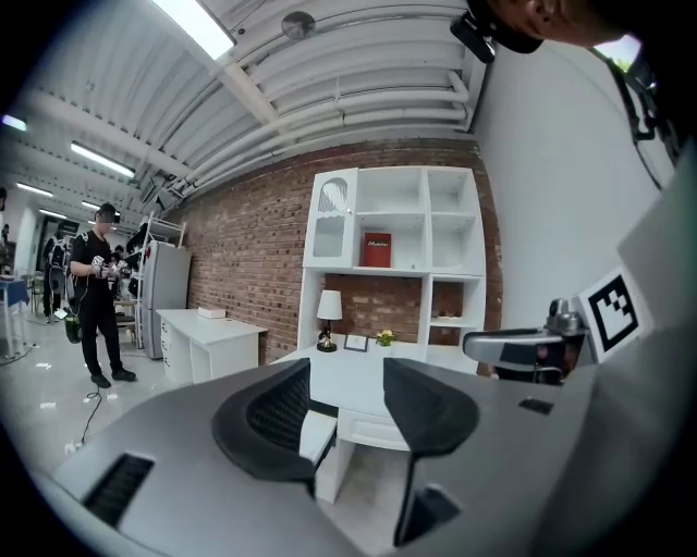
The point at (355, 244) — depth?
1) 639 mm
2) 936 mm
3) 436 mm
2) 936 mm
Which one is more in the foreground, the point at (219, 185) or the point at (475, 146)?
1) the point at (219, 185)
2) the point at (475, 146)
2) the point at (475, 146)
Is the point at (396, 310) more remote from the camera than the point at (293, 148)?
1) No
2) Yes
1) No
